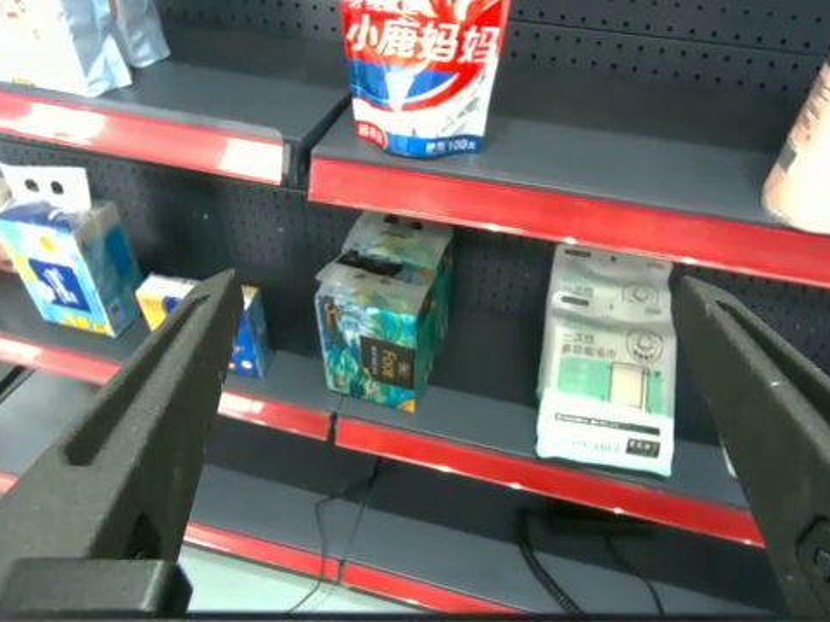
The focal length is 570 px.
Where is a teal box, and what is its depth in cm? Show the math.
Position in the image: (68, 249)
Endpoints: (49, 205), (99, 332)
Apparent span = √((99 - 49)² + (332 - 205)²) = 136 px
Actual span ≈ 18.8 cm
Depth = focal length · actual span / apparent span = 570 · 18.8 / 136 = 78.8 cm
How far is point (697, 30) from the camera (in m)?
0.630
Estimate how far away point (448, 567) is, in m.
0.972
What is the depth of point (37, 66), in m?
0.545
